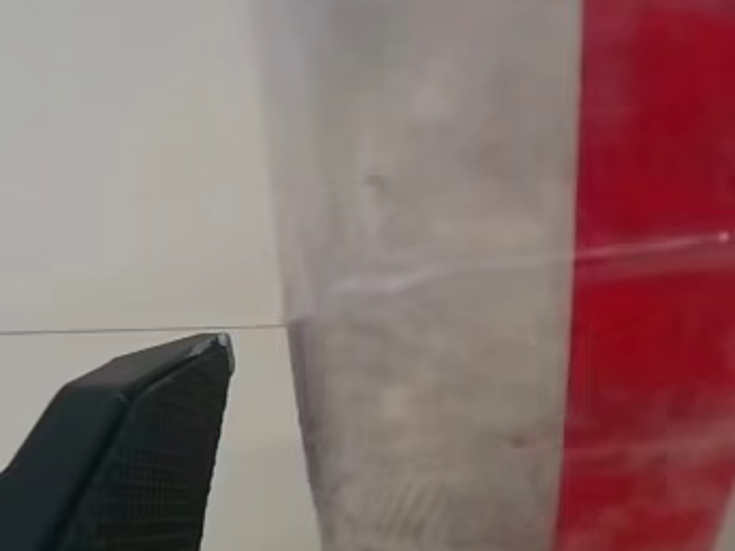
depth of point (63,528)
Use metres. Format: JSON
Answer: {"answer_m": 0.06}
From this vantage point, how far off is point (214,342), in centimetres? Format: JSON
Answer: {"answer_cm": 10}
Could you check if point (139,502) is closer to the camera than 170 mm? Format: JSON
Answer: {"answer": true}
